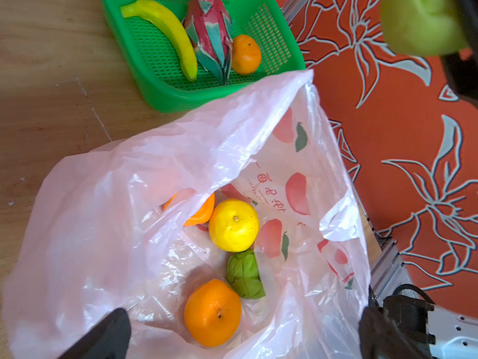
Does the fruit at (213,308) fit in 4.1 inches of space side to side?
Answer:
Yes
